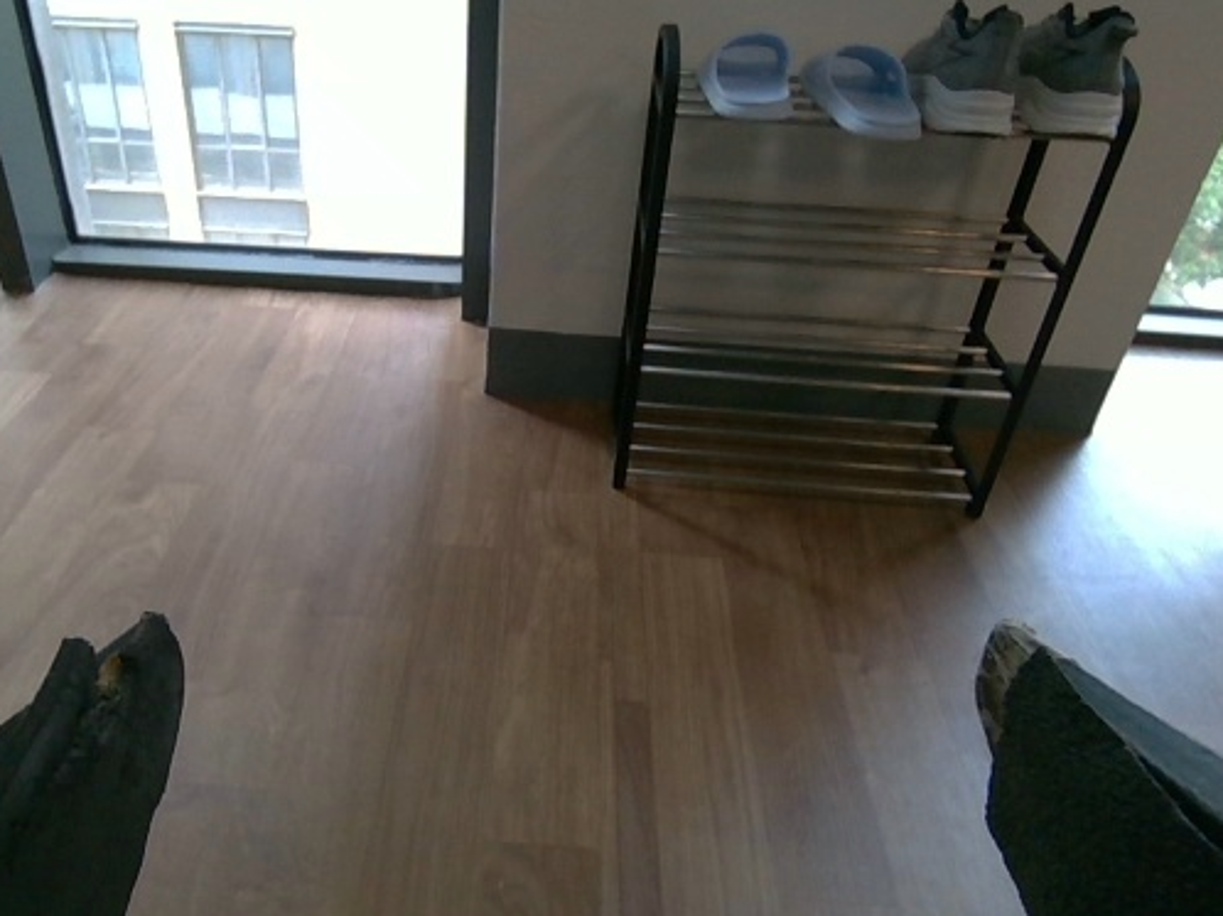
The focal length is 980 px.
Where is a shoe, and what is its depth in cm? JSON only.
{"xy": [961, 67], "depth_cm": 98.4}
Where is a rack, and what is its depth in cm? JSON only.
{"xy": [934, 379], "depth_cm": 130.3}
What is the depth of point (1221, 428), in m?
1.346
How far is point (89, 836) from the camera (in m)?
0.081
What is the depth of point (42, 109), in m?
1.686
